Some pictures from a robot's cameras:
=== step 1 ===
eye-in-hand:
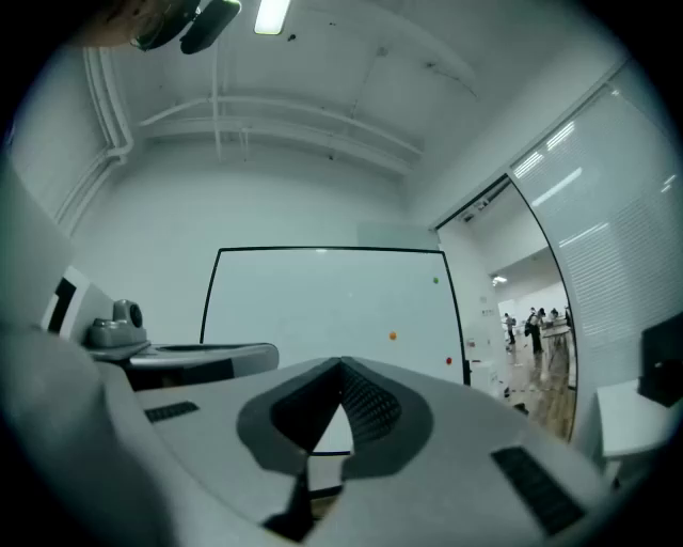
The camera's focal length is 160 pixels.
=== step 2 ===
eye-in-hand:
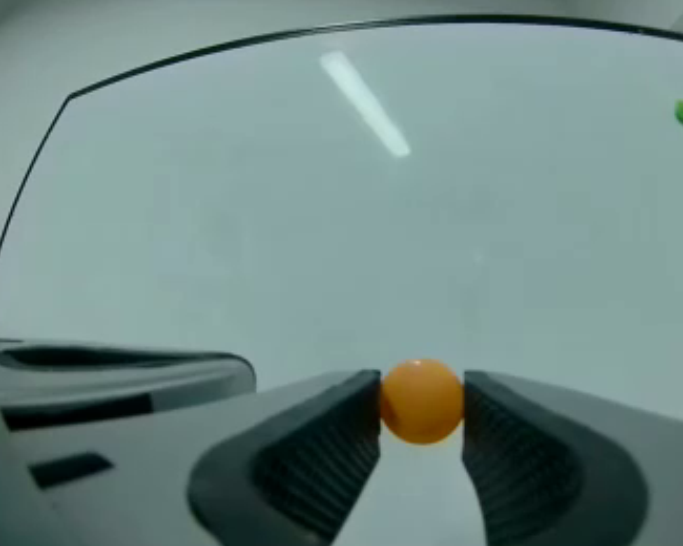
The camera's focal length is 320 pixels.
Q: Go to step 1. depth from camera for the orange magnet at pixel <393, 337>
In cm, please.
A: 61.3 cm
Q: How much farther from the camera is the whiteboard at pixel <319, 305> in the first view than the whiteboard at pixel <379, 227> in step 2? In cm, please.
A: 36.9 cm
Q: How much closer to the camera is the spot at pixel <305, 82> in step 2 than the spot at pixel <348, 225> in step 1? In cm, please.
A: 119.1 cm
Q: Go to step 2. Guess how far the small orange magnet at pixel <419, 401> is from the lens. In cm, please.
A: 11.8 cm
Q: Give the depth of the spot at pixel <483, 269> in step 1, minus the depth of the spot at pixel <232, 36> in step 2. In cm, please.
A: 131.8 cm
